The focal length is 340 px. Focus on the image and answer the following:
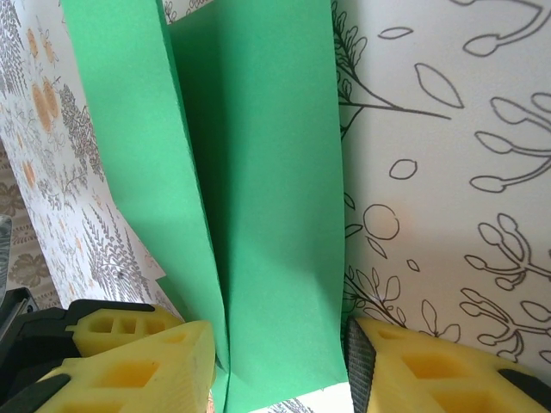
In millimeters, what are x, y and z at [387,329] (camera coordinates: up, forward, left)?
(-30, 81, -27)

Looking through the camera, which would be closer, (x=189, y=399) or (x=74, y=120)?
(x=189, y=399)

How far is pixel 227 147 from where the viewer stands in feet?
0.317

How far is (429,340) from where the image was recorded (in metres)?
0.075

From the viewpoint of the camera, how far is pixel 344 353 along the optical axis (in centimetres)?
9.5

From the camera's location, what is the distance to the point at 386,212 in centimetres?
7.6

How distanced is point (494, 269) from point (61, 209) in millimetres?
388

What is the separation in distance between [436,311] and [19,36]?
13.70 inches

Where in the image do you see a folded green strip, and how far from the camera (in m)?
(275,215), 0.092 m

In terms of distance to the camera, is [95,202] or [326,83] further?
[95,202]

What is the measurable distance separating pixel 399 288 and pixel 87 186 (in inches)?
9.55

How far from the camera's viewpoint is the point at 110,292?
11.58 inches

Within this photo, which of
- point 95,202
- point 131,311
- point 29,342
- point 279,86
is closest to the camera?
point 279,86

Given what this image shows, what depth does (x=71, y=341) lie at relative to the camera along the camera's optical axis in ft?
0.477

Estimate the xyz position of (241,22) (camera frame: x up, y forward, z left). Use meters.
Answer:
(0.043, 0.078, 0.009)

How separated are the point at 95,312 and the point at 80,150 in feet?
0.419

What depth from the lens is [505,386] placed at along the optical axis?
57mm

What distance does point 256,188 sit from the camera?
0.306 feet
